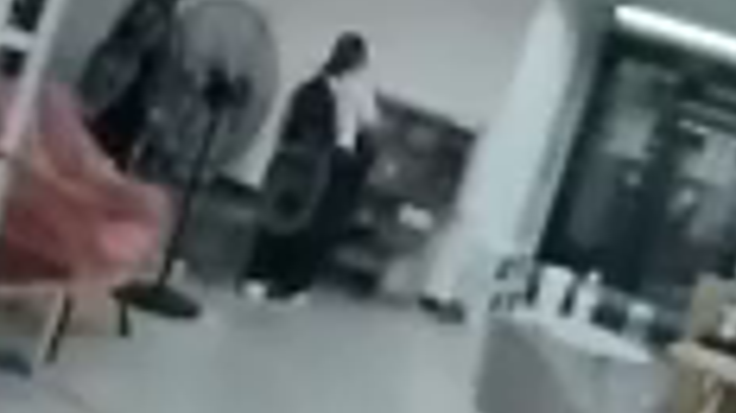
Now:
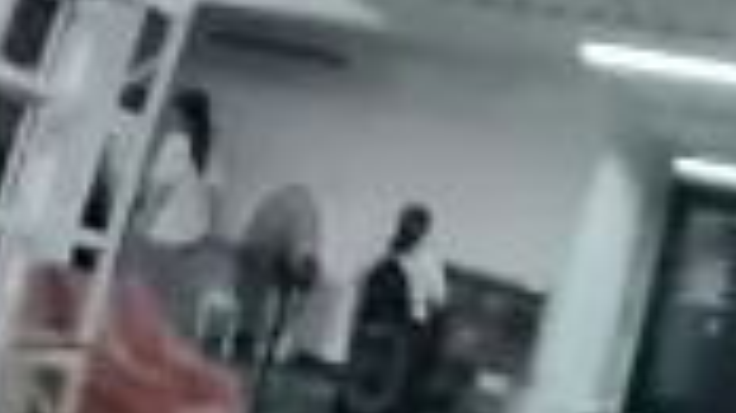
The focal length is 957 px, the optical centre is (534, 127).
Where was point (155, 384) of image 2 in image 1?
[78, 200]
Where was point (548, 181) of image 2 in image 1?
[485, 16]
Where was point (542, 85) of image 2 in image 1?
out of view
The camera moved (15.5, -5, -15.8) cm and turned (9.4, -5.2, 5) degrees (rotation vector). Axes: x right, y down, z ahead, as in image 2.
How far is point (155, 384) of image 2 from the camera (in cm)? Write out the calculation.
Match in image 1: (78, 200)
Lens distortion: too large to triangulate
Depth by eye ≈ 314.6 cm
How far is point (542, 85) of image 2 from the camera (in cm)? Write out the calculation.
Match in image 1: out of view, so can't triangulate
Depth by eye ≈ 499.5 cm
